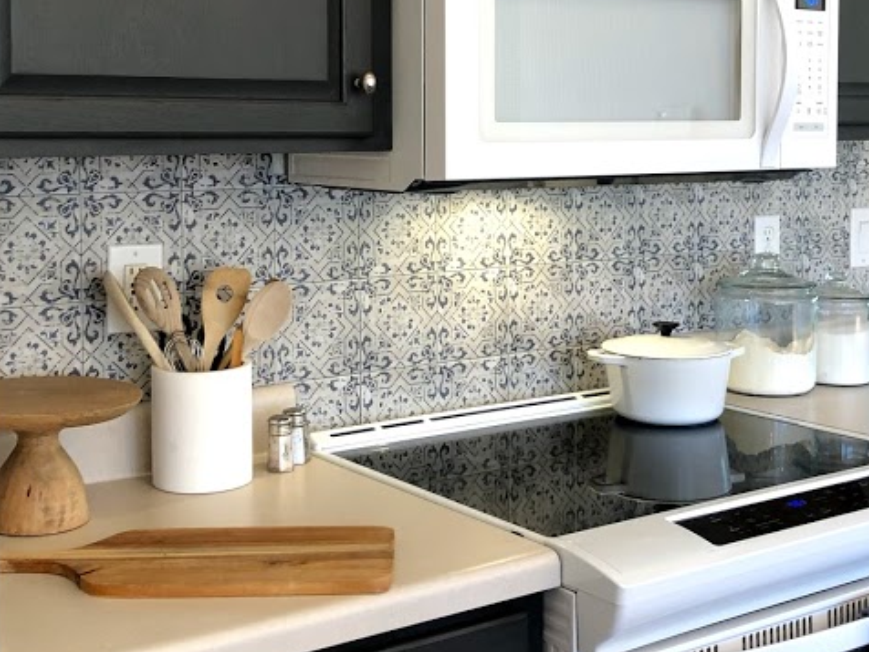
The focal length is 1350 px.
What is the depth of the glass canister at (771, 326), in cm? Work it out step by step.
Edges: (766, 256), (766, 397)
Physical span parallel to the image plane ≈ 25.5 cm
Apparent span = 397 - 256 = 141 px
Distance = focal length * physical span / apparent span = 1350 * 25.5 / 141 = 244.1 cm
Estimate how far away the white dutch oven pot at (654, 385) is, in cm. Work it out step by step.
Edges: (586, 352), (733, 359)
Physical span parallel to the image plane ≈ 24.0 cm
Apparent span = sqrt((733 - 586)^2 + (359 - 352)^2) = 147 px
Distance = focal length * physical span / apparent span = 1350 * 24.0 / 147 = 220.4 cm
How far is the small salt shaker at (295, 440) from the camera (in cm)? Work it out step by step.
Edges: (292, 406), (303, 465)
Physical span parallel to the image plane ≈ 8.7 cm
Apparent span = sqrt((303 - 292)^2 + (465 - 406)^2) = 60 px
Distance = focal length * physical span / apparent span = 1350 * 8.7 / 60 = 195.7 cm
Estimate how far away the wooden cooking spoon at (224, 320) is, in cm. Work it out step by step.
Edges: (223, 266), (223, 366)
Physical span parallel to the image plane ≈ 13.7 cm
Apparent span = 366 - 266 = 100 px
Distance = focal length * physical span / apparent span = 1350 * 13.7 / 100 = 184.9 cm
